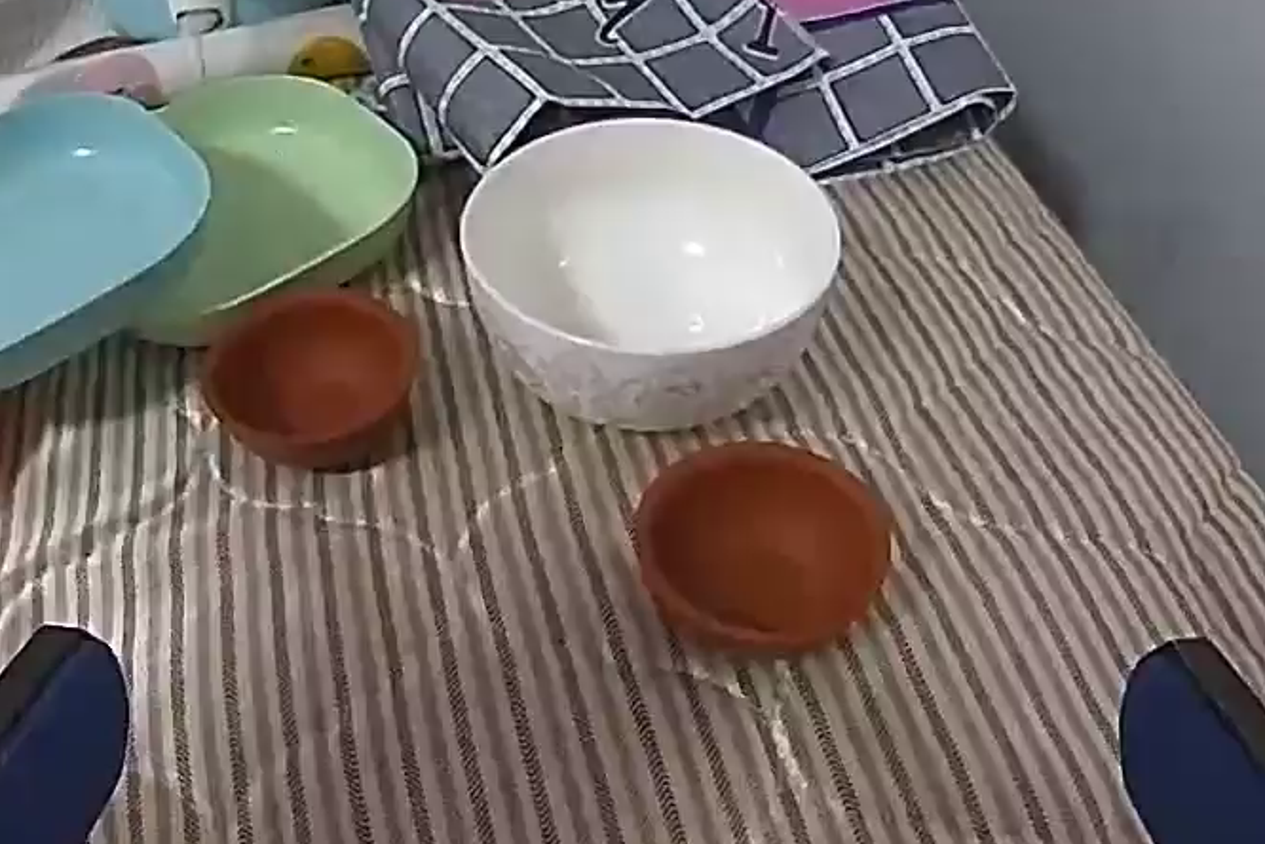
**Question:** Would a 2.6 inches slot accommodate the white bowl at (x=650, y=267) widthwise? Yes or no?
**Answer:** No.

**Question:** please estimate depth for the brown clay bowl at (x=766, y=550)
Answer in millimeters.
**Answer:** 337

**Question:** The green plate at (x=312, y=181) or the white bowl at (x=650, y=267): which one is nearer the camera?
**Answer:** white bowl

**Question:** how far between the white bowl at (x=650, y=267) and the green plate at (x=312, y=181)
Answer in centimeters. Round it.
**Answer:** 16

